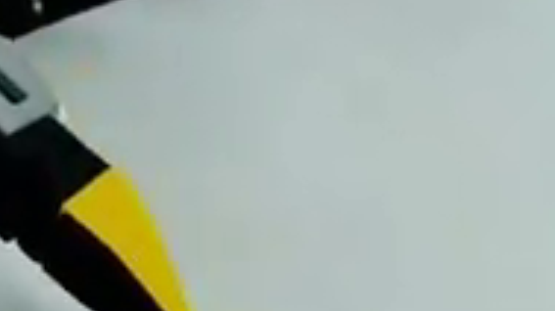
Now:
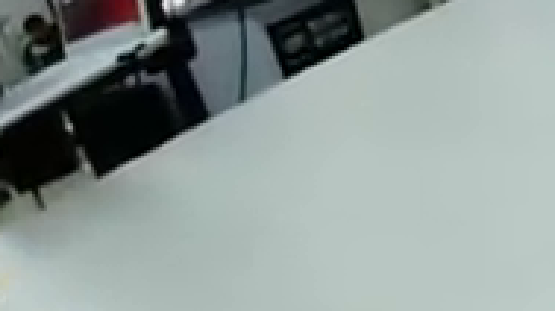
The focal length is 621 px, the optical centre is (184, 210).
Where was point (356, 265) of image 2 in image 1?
[285, 110]
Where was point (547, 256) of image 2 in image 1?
[490, 125]
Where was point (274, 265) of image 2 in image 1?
[200, 104]
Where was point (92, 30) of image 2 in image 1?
out of view
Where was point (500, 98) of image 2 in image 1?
out of view
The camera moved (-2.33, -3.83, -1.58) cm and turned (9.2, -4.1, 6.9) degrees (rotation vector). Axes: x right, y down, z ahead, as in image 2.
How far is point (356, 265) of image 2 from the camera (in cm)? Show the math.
Match in image 1: (285, 110)
Lens distortion: too large to triangulate
Depth by eye ~ 32.5 cm
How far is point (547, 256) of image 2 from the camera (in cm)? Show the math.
Match in image 1: (490, 125)
Lens distortion: too large to triangulate
Depth by eye ~ 26.5 cm
